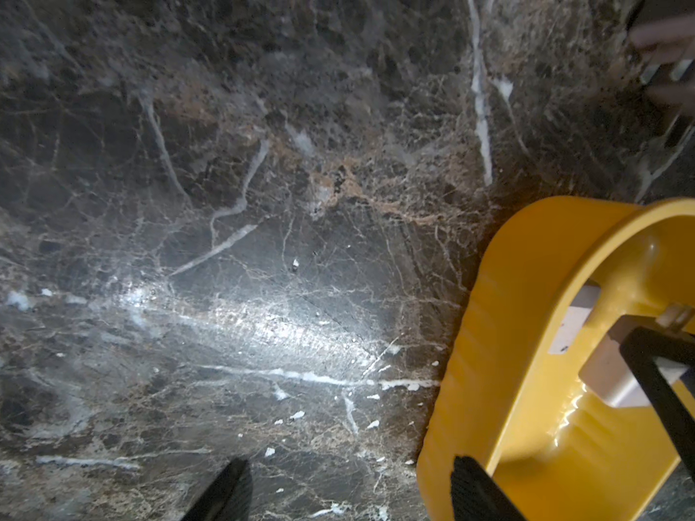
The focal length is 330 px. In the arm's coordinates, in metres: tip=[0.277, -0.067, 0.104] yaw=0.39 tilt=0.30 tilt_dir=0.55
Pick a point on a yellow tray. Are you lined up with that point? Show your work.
Yellow tray: at (581, 460)
Going straight down, the gripper lands at: (297, 317)
Gap right in the image: about 0.214 m
Gap up in the image: about -0.142 m
Image right, in the arm's axes = (cos(yaw), sin(yaw)) = (cos(0.39), sin(0.39)) = (0.925, 0.380)
Image up, in the arm's axes = (-sin(yaw), cos(yaw)) = (-0.380, 0.925)
Move = gap right * image right + gap up * image up = 0.214 * (0.925, 0.380) + (-0.142) * (-0.380, 0.925) = (0.252, -0.050) m
New position = tip + move = (0.277, -0.067) + (0.252, -0.050) = (0.529, -0.117) m
Length of the move = sqrt(0.252^2 + (-0.050)^2) = 0.257 m
Lined up (within 0.02 m)? 0.257 >= 0.02, so no
